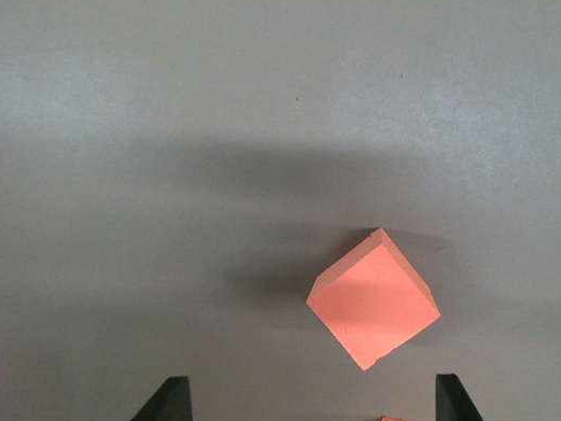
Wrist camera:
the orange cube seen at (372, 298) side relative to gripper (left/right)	right
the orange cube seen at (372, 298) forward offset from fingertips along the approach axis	94 mm
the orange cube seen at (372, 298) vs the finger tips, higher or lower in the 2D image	higher
